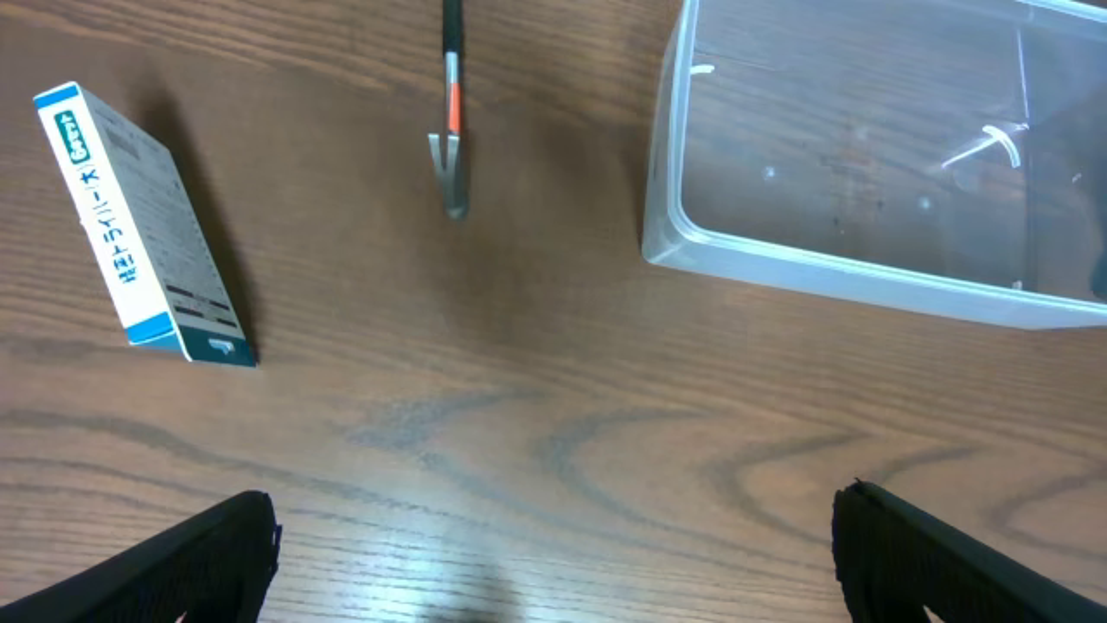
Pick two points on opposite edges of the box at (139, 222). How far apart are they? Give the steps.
Real size: about 14.7 cm
Opposite edges: (85, 90), (196, 361)
Size in pixels = sqrt((196 - 85)^2 + (361 - 90)^2) = 293 px
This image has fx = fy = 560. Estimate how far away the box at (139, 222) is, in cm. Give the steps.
Depth = focal length * real size / size in pixels = 560 * 14.7 / 293 = 28.1 cm
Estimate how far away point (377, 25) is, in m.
0.370
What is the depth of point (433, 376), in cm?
33.8
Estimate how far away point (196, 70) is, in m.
0.349
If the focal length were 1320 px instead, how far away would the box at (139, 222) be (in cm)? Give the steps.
Depth = focal length * real size / size in pixels = 1320 * 14.7 / 293 = 66.2 cm
